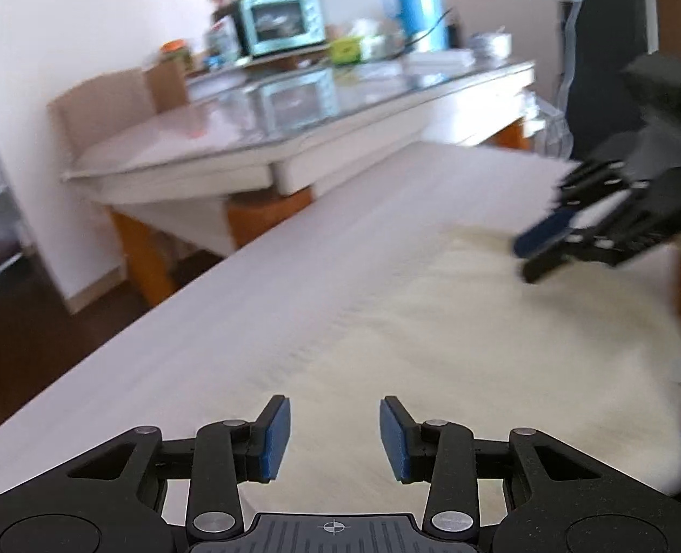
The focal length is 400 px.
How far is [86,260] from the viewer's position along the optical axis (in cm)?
159.9

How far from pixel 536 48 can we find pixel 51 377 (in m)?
2.268

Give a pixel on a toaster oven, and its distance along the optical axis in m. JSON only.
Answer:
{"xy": [283, 21], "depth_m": 1.663}

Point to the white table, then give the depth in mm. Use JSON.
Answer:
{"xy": [277, 280], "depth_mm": 350}

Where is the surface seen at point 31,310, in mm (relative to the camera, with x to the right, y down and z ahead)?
(-1679, 150, 1725)

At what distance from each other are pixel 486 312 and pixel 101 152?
74.5cm

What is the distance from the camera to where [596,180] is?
0.253m

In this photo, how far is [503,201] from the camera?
0.407m

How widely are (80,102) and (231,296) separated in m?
1.442

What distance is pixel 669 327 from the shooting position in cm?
22.0

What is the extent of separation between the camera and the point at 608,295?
260 mm

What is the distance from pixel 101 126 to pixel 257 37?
79.1 cm

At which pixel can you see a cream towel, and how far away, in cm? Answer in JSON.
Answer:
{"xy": [483, 350], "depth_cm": 24.3}

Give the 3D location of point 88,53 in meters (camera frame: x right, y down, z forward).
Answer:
(-1.058, -0.978, 1.286)

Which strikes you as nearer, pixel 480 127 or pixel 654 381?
pixel 654 381

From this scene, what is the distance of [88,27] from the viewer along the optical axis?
1.236 meters

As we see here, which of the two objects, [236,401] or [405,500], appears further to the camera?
[236,401]

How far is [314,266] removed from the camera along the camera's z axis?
0.359 m

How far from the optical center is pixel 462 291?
29.5cm

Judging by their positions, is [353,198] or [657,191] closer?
[657,191]

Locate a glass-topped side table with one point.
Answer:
(289,123)
